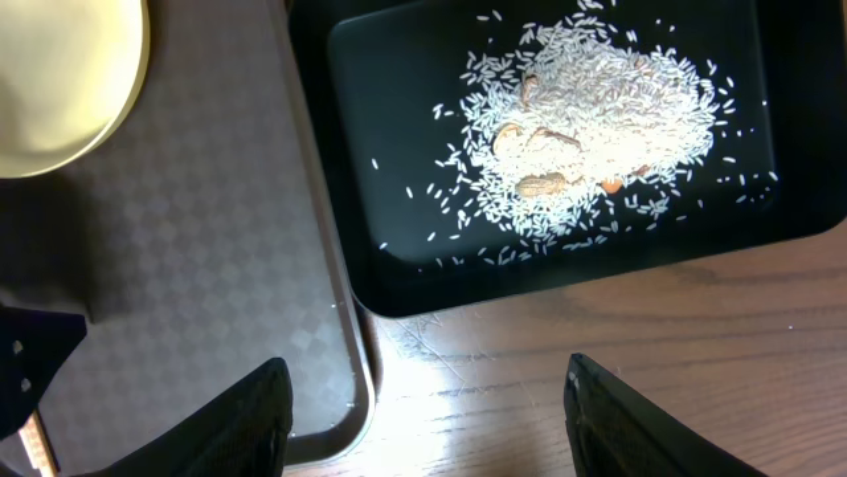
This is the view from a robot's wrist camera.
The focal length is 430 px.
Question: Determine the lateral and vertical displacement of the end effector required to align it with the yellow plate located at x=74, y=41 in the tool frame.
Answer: 217mm to the left, 71mm up

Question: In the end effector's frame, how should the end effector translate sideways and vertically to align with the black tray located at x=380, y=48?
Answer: 25mm to the left, 67mm up

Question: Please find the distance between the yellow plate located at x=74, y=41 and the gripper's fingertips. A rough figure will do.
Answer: 316mm

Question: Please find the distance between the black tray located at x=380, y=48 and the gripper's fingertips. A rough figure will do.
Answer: 222mm

